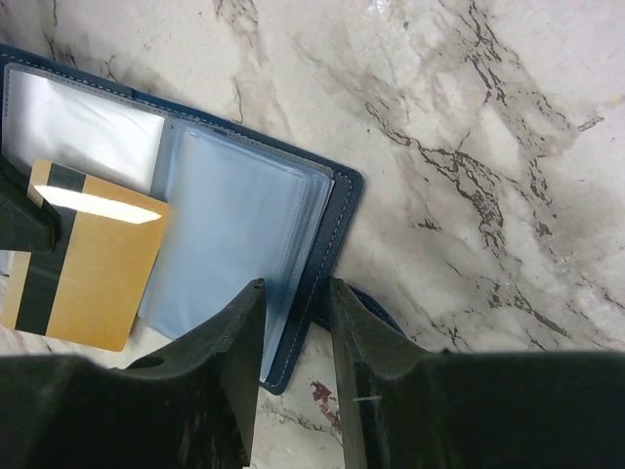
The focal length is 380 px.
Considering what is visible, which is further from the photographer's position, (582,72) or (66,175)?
(66,175)

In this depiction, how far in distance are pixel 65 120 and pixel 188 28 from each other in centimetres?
6.1

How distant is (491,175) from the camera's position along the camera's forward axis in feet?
0.414

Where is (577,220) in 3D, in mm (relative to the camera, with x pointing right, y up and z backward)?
(83, 5, -120)

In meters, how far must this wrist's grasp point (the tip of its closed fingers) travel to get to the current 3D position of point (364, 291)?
0.025

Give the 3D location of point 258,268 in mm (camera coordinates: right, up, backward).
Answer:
(-23, -12, -153)

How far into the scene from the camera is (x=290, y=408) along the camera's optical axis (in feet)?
0.565

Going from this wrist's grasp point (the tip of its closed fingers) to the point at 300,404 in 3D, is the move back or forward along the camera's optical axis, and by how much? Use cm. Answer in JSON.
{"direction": "forward", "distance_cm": 2.1}

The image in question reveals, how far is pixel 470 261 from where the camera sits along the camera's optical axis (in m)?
0.134

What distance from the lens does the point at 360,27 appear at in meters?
0.131

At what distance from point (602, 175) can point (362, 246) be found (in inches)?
3.12

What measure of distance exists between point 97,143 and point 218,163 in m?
0.053

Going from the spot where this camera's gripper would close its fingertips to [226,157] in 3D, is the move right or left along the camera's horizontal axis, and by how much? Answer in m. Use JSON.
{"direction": "left", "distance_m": 0.028}

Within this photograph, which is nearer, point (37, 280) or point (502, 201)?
point (502, 201)

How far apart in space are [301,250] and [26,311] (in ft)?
0.415

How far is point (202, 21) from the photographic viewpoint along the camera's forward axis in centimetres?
15.0

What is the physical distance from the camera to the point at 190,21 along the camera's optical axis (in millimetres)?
152

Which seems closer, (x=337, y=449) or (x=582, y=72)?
(x=582, y=72)

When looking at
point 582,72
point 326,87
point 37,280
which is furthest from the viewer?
point 37,280

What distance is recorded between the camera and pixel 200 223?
0.512 ft

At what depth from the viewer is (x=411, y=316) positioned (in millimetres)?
145

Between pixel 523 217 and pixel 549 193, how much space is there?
1.0cm

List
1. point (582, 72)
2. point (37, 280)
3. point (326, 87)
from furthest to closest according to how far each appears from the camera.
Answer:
point (37, 280) > point (326, 87) > point (582, 72)

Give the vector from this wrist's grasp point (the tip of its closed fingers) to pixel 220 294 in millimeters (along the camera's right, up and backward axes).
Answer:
(-34, -5, -12)

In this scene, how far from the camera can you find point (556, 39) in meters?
0.113

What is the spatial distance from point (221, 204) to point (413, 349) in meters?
0.099

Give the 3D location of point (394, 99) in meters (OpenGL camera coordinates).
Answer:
(0.027, 0.048, -0.132)
